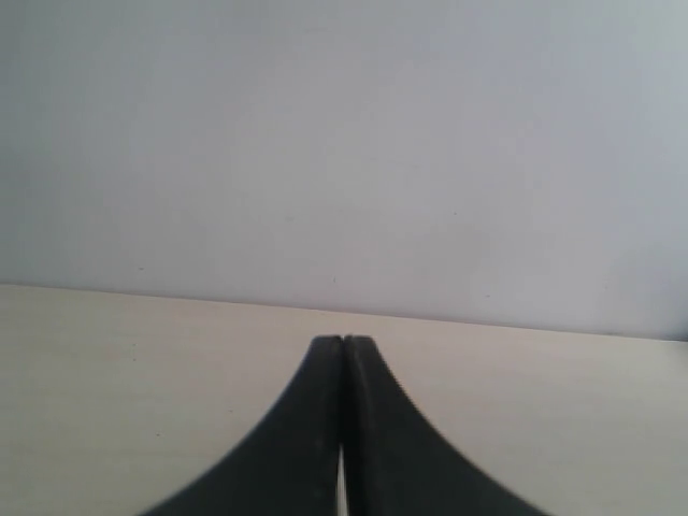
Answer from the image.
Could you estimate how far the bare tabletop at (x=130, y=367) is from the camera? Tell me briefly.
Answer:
51.9 cm, roughly.
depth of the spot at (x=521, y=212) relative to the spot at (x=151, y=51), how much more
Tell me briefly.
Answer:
18.0 cm behind.
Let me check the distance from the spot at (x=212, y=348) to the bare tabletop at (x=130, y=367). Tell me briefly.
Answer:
Around 8.9 cm, point to point.
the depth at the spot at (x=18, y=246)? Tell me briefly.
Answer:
Somewhere near 62.3 cm.
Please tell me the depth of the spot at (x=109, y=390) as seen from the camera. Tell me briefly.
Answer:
The depth is 47.9 cm.
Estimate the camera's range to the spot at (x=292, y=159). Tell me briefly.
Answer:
It's 64.9 cm away.
